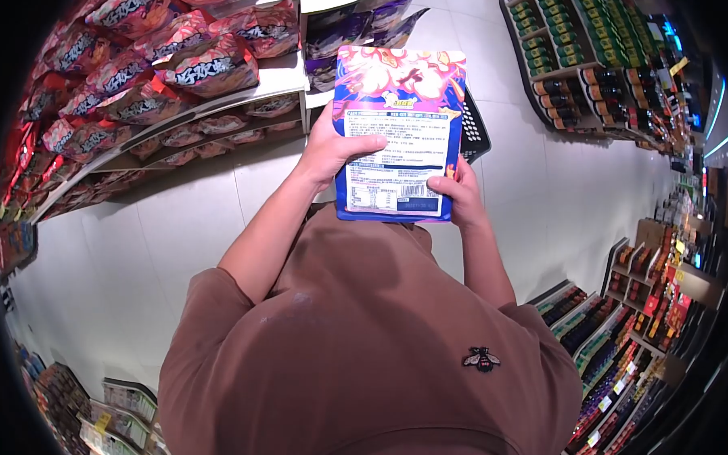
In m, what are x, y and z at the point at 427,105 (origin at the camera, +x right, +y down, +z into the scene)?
(0.078, -0.154, 0.278)

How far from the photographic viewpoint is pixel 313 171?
11.91 inches

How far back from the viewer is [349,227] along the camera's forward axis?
1.211 feet

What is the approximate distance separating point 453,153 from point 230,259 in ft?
1.16

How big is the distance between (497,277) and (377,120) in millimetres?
321

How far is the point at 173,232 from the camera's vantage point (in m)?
1.20

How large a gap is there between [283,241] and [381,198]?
154mm

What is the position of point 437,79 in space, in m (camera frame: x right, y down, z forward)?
(0.091, -0.187, 0.264)

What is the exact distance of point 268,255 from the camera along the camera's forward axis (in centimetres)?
33.5

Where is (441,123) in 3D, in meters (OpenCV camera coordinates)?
(0.101, -0.137, 0.295)

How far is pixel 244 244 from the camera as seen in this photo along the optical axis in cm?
32.1

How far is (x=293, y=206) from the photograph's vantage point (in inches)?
12.63

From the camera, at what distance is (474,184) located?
35.8 centimetres

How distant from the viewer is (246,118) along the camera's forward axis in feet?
2.33

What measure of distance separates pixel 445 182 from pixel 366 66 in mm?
197

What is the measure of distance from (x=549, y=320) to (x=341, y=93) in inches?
118.40

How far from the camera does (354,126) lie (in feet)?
1.02
